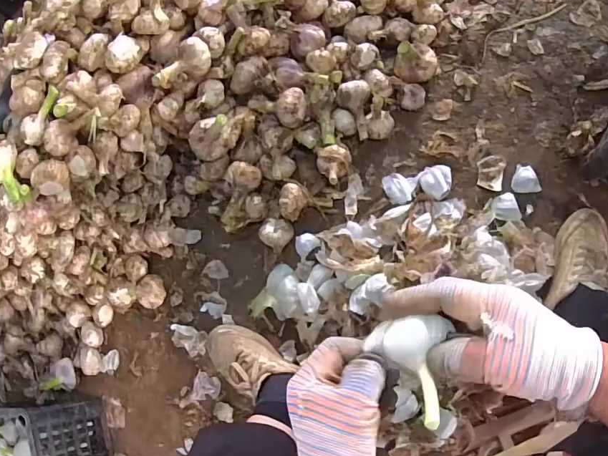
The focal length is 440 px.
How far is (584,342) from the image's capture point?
9.72 inches

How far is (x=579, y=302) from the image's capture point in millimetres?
518

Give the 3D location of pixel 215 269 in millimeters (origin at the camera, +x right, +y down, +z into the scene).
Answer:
(-164, 68, 791)

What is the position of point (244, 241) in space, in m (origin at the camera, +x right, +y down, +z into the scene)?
(-0.106, 0.020, 0.772)

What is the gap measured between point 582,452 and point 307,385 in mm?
240

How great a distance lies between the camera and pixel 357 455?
0.289m

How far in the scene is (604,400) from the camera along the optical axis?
9.16 inches

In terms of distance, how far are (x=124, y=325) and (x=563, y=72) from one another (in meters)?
0.942

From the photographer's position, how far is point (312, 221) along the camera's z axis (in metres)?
0.723

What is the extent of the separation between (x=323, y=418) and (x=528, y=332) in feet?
0.515

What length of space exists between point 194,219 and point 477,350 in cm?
63.9

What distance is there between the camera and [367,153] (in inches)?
28.57

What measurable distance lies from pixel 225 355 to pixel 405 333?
0.455 meters

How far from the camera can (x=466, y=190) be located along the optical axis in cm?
67.5

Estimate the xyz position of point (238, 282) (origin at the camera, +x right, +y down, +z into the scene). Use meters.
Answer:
(-0.118, 0.090, 0.775)

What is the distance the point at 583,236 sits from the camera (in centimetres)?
57.3

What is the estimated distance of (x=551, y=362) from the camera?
9.64 inches
